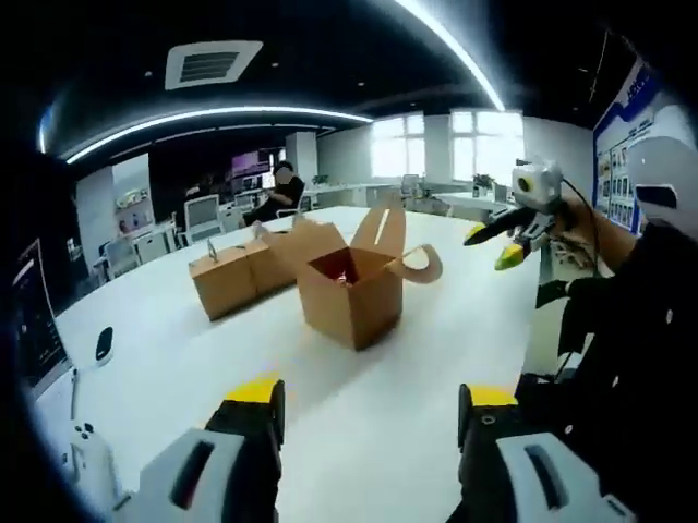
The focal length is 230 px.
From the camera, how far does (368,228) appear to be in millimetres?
321

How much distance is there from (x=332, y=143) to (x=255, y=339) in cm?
645.3

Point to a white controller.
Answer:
(87,471)

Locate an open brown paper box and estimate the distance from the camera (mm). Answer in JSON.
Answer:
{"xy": [351, 296], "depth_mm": 221}

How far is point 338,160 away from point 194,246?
5637 mm

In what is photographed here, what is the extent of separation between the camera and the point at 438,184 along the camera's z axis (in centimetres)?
421.7

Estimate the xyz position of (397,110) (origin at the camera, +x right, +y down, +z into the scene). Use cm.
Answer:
(68.1, -365.5, 397.4)

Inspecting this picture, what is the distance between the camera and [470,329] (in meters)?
0.273

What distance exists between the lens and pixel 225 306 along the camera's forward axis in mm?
316

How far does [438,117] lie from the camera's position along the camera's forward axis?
3.681 meters

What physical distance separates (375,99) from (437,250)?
4.409 meters

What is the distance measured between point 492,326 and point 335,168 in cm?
630.4

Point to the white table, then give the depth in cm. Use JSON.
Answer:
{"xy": [360, 425], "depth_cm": 16.6}

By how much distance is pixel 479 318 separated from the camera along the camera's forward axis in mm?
292

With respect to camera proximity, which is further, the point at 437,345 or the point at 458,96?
the point at 458,96

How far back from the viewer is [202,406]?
165 mm

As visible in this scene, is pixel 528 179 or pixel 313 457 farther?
pixel 528 179

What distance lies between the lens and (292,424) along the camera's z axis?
164 millimetres

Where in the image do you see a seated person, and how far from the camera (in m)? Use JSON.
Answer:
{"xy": [286, 187], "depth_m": 2.392}

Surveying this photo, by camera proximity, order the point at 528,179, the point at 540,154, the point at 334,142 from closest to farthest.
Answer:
the point at 528,179 < the point at 540,154 < the point at 334,142

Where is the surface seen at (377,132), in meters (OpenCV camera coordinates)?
(0.281, -3.484, 4.655)
